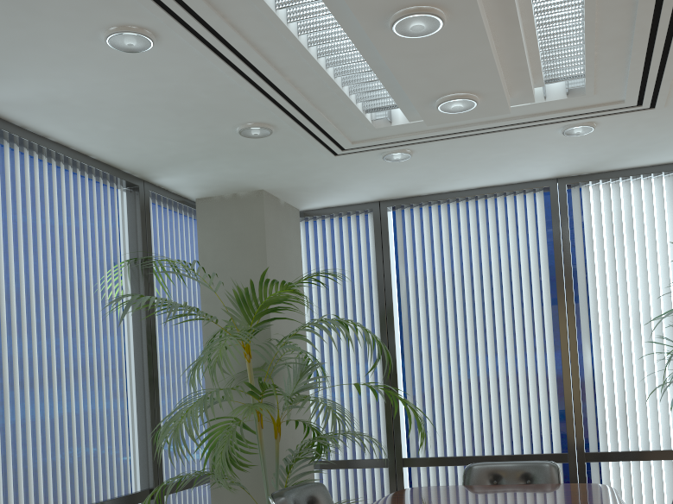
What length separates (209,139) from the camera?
196 inches

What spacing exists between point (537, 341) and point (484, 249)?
91 cm

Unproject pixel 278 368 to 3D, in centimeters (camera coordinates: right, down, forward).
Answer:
(-47, 93, 609)

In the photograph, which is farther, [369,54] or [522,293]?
[522,293]

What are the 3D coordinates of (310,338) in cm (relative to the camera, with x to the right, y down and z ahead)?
(-24, 79, 691)

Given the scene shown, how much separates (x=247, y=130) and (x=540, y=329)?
9.92ft

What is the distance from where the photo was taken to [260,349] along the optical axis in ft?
19.8

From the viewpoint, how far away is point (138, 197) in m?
5.71

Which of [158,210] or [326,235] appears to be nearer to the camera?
[158,210]

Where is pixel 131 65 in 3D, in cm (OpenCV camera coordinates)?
(-98, -89, 387)

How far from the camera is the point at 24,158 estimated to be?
4.74m

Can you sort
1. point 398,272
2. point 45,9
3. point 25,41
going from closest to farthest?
point 45,9, point 25,41, point 398,272

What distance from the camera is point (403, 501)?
13.8ft

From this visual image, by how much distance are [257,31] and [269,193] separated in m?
2.82

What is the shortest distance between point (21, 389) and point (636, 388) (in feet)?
15.0

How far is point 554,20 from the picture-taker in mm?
3691

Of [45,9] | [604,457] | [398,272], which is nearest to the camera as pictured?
[45,9]

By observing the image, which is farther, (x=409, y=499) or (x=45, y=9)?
(x=409, y=499)

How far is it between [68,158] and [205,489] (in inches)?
117

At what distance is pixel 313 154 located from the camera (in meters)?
5.41

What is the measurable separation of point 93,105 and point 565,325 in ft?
12.8

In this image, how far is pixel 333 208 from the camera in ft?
22.7

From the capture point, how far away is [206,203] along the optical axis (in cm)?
637
